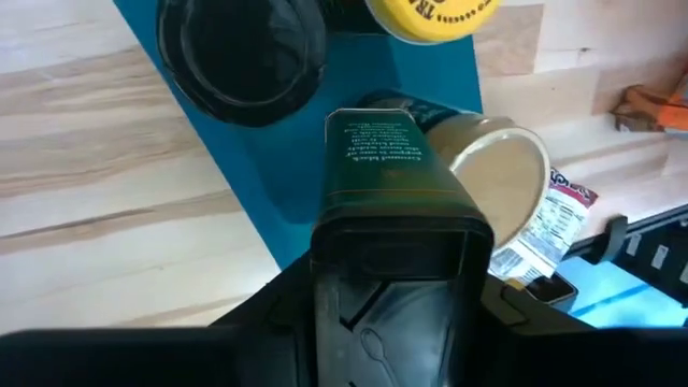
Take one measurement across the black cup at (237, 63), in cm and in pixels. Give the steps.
Real size: about 4.2 cm
Endpoints: (165, 63), (324, 63)
Size in pixels = 324 - 165 = 159 px
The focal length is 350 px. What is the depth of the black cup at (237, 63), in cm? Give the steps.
Distance from the camera = focal length * real size / size in pixels = 350 * 4.2 / 159 = 9.2 cm
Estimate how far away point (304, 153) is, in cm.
22.3
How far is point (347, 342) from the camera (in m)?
0.069
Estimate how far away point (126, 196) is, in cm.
19.7
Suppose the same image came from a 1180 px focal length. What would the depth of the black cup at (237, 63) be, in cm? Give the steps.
Distance from the camera = focal length * real size / size in pixels = 1180 * 4.2 / 159 = 31.2 cm
